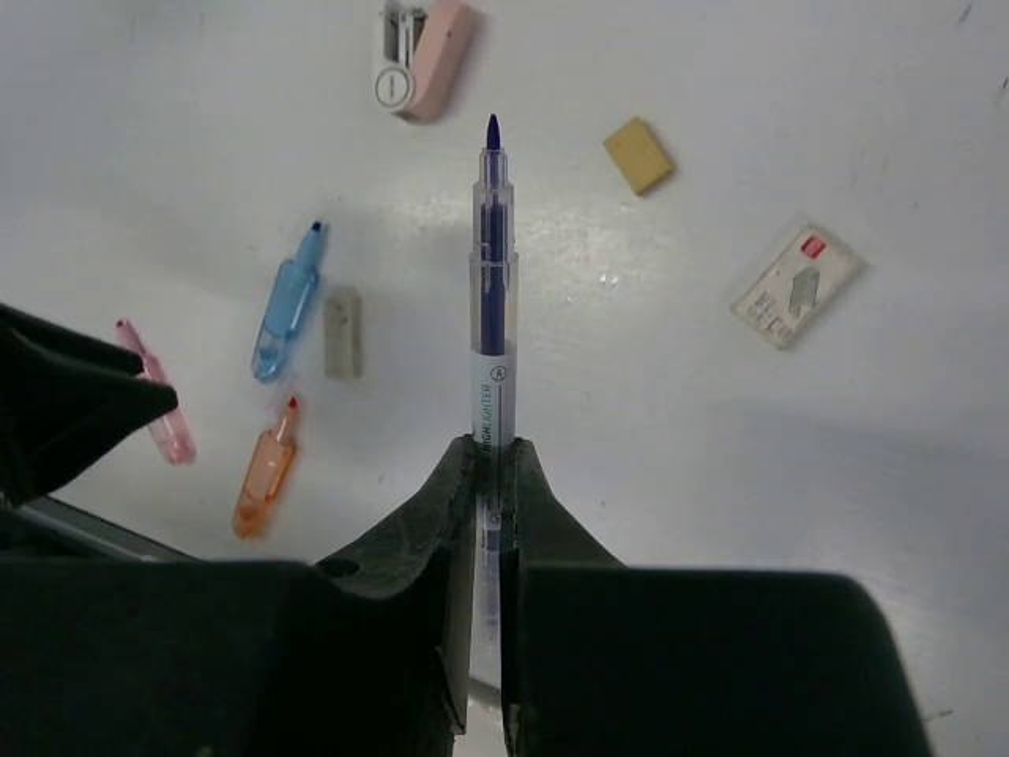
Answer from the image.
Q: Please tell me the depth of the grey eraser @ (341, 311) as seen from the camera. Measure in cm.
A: ~38.5 cm
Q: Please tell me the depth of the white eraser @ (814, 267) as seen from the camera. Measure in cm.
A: ~28.4 cm
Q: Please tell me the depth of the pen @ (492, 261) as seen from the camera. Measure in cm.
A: ~12.3 cm
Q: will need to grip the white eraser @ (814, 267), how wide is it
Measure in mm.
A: ~30 mm
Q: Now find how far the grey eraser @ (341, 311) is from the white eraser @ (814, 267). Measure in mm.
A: ~267 mm
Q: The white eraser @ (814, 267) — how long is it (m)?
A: ~0.054 m
